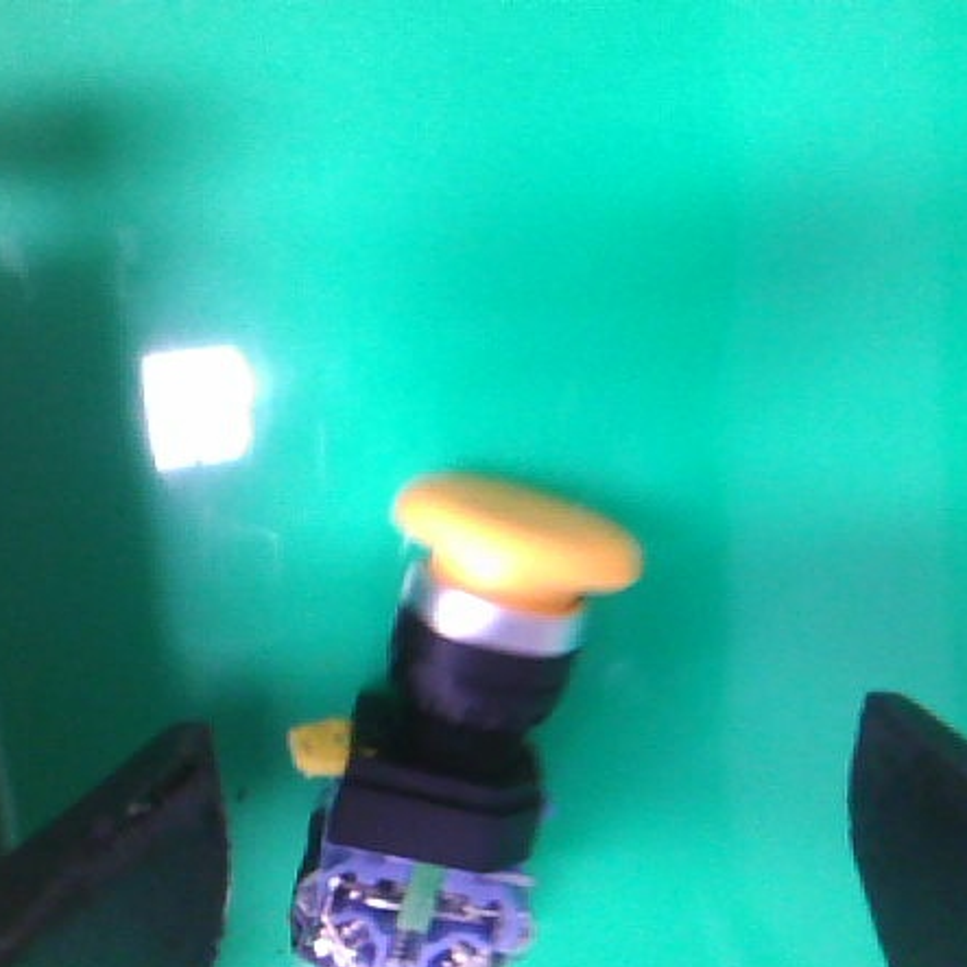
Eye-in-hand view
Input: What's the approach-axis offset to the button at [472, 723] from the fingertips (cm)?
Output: 3 centimeters
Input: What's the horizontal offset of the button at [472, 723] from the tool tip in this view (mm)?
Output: 11 millimeters to the left
